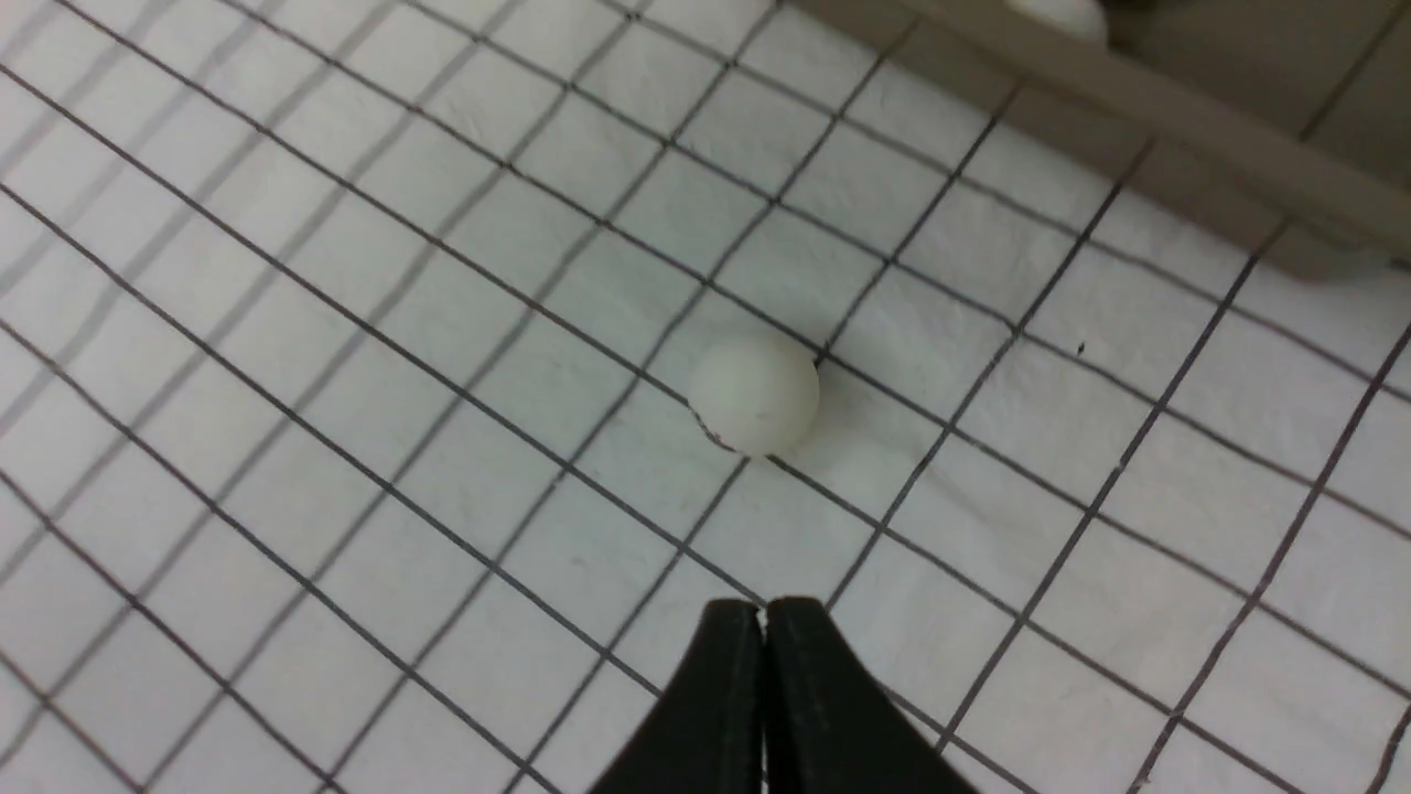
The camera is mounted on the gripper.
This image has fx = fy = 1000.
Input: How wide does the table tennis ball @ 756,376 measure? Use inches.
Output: 1.7 inches
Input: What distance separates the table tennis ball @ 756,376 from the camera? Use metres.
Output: 0.331 metres
